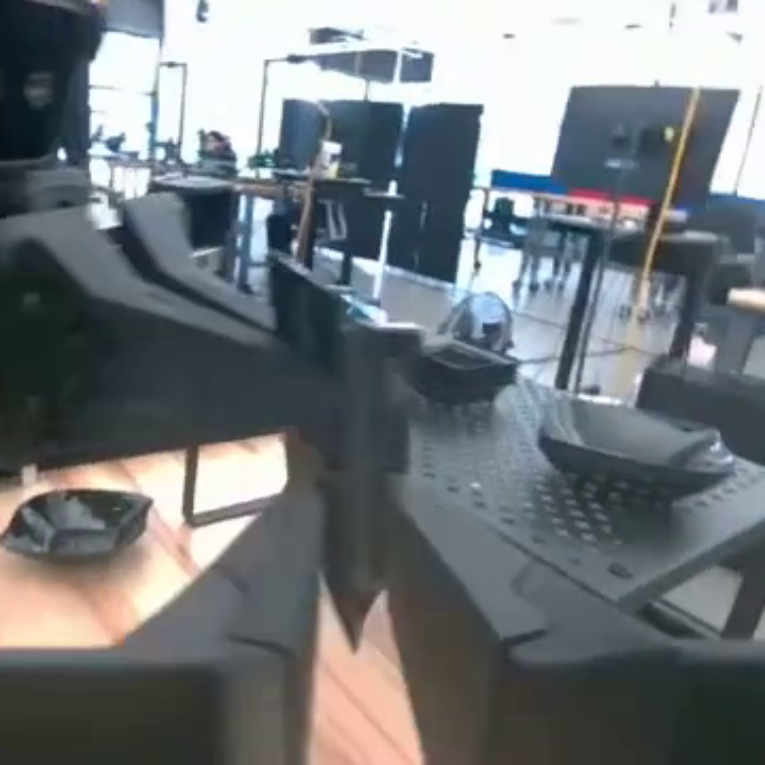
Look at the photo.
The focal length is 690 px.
Let me know the length of the glossy black teardrop-shaped mini plate at (x=79, y=523). [inches] No need to be exact. Digits only. 3
So how far away from us is the glossy black teardrop-shaped mini plate at (x=79, y=523) in this picture, in inches? No need to be exact. Digits only. 18
